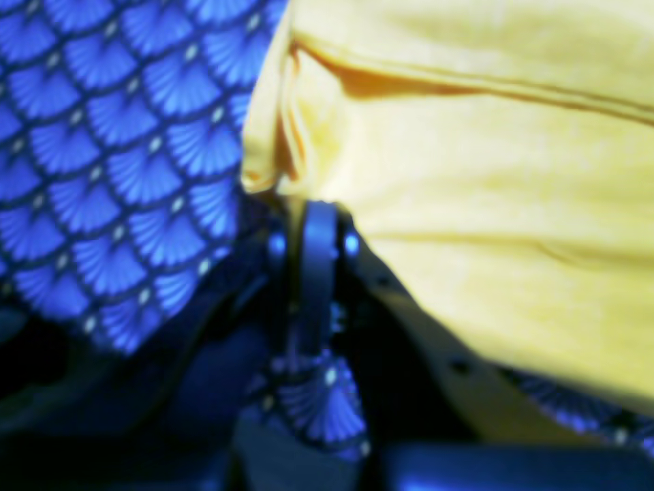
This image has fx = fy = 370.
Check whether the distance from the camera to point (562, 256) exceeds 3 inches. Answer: yes
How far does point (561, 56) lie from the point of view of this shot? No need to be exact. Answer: roughly 5 inches
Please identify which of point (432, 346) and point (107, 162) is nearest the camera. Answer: point (432, 346)
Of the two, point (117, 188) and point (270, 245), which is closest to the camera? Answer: point (270, 245)
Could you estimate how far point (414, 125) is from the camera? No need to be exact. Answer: roughly 5 inches
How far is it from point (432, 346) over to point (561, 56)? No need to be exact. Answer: roughly 5 inches
